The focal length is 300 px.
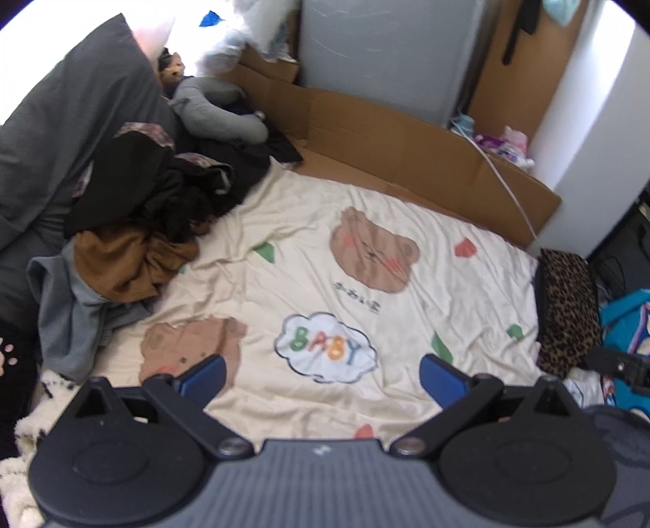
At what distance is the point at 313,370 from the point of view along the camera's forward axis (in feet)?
1.532

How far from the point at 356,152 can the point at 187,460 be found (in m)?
0.863

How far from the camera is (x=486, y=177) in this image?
24.79 inches

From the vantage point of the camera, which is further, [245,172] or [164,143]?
[245,172]

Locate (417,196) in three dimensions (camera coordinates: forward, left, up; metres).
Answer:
(0.785, -0.264, 0.231)

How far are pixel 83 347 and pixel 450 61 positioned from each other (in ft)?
3.281

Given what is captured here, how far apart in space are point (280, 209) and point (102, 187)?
1.329 feet

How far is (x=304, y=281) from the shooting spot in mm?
568

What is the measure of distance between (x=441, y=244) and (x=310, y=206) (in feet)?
1.082

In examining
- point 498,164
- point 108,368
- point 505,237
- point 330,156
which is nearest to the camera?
point 108,368

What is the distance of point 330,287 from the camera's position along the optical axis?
568 millimetres

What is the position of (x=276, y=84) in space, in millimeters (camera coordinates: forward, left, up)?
(708, 142, 562)

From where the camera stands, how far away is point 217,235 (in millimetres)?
595

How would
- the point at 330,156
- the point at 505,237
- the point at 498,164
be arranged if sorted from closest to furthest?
1. the point at 498,164
2. the point at 505,237
3. the point at 330,156

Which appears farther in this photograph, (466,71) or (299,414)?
(466,71)

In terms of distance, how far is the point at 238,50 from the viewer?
60.0 cm

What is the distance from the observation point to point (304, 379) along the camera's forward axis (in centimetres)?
45.4

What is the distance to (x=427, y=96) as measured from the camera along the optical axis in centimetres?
61.3

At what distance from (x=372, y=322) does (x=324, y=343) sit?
102mm

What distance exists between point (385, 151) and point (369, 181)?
101 millimetres

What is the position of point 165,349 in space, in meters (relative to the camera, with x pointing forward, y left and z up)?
(0.453, 0.284, -0.128)

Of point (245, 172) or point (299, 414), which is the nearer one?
point (299, 414)

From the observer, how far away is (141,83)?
47.9cm
